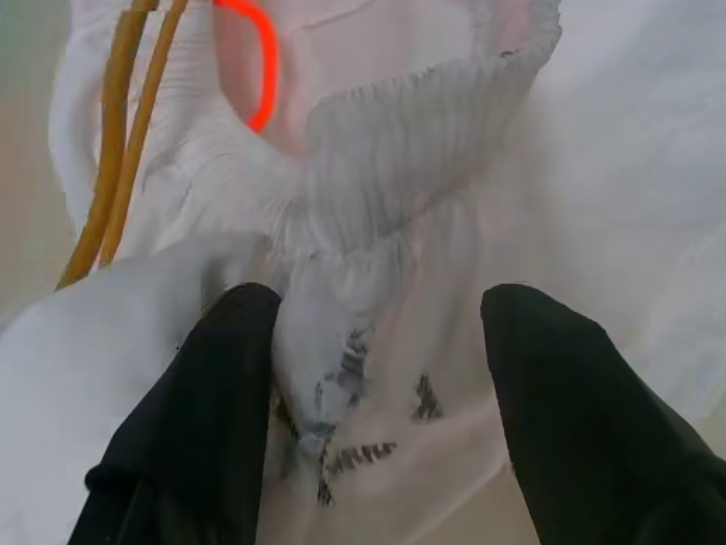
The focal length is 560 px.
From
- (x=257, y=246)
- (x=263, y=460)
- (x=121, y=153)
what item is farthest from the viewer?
(x=121, y=153)

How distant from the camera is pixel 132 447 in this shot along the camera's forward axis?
6.4 centimetres

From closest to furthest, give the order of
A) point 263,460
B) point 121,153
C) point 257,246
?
point 263,460
point 257,246
point 121,153

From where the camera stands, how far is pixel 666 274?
0.471 ft

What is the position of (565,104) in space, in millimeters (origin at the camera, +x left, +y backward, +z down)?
(-59, -166, -50)

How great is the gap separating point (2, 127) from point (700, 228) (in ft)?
1.46

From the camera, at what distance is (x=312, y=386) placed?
80mm

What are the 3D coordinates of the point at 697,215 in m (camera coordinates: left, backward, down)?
(-0.084, -0.144, -0.014)

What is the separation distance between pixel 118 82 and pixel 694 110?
0.495 ft

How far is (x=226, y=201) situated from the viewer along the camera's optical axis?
14.9 cm

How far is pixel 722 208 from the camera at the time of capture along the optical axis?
0.14 metres

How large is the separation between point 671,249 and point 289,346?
11.1 cm

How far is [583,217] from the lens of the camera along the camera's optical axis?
15.5 cm

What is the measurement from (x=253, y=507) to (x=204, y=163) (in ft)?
0.37

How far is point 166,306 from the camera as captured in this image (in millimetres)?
95

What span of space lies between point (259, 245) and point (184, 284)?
0.02 meters

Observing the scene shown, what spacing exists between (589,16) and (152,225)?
0.14 meters

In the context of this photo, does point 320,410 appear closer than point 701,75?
Yes

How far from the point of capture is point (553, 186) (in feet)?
0.53

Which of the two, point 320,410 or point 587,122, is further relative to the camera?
point 587,122

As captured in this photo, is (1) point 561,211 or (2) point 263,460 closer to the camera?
(2) point 263,460

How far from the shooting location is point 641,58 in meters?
0.16

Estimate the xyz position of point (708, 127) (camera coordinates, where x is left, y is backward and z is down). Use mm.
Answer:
(-90, -148, -38)
